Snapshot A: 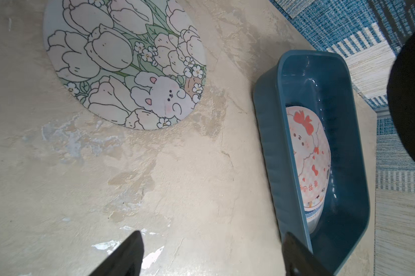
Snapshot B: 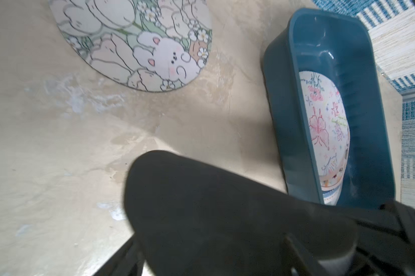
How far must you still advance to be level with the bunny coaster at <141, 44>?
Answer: 15.7 centimeters
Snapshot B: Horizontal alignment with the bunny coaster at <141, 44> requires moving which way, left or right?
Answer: Left
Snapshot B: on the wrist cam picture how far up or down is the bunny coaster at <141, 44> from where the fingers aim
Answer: Up 9.8 centimeters
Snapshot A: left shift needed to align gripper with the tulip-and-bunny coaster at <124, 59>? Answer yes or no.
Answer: Yes
